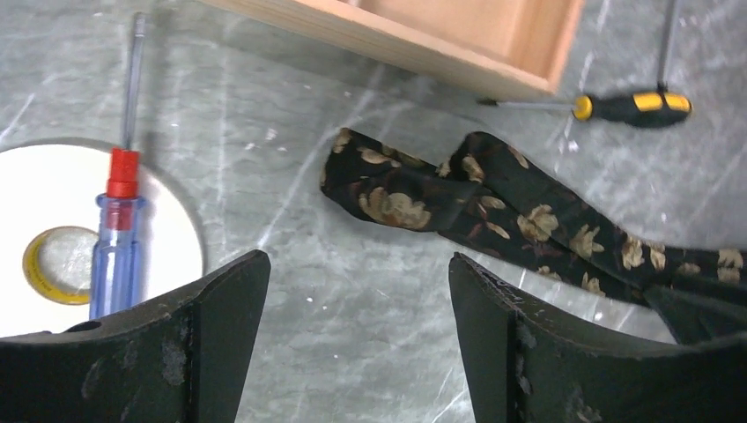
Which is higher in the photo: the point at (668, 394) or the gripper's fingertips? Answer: The gripper's fingertips are higher in the photo.
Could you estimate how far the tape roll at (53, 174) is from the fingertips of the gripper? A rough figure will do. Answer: 15 cm, roughly.
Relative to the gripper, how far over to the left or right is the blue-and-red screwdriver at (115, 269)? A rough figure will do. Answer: Estimate: 12 cm left.
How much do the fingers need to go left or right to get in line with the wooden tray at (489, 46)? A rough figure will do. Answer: Maybe 8 cm right.
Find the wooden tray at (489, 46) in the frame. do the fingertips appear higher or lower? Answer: The fingertips are lower in the frame.
